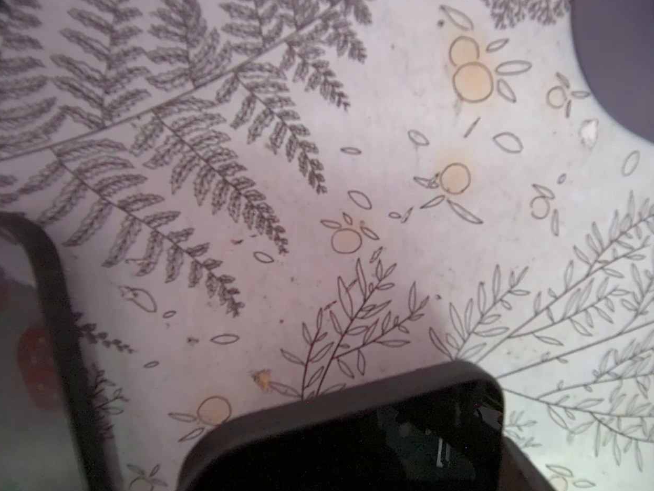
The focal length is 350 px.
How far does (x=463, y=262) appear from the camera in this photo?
9.7cm

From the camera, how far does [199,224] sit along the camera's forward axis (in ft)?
0.312

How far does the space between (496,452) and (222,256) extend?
7.9 centimetres

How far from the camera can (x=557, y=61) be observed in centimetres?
9.2

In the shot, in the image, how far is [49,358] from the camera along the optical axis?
0.087 metres

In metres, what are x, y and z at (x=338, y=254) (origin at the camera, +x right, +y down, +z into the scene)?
(0.004, 0.003, 0.096)

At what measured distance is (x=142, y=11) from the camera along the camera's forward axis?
0.090 meters

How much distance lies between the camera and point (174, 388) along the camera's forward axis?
99 mm

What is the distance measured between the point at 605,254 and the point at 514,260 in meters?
0.029

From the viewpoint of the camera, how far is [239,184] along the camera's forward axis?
0.094m

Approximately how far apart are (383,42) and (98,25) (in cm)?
6.7

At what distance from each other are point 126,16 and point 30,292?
6.3 cm

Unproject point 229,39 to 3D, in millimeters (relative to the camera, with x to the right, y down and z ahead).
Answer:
(-23, -47, 91)

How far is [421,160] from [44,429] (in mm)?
109

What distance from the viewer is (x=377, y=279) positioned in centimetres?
9.7

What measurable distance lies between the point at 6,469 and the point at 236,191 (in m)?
0.080

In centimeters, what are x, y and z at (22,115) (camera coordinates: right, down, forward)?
(-7.0, -2.8, 9.2)

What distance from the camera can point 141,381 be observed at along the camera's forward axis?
99mm
